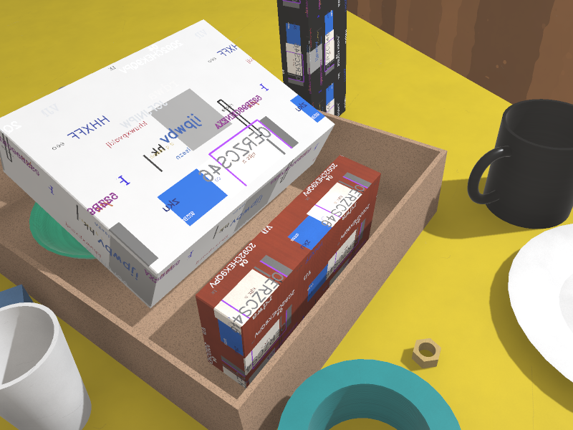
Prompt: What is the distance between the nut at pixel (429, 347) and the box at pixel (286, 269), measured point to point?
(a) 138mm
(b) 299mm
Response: a

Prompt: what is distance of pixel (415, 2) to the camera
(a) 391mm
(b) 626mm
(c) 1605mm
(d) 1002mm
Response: d

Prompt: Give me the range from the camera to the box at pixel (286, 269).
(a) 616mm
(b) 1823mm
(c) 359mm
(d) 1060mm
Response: c

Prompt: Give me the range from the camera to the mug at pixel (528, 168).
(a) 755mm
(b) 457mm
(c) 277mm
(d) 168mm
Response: b

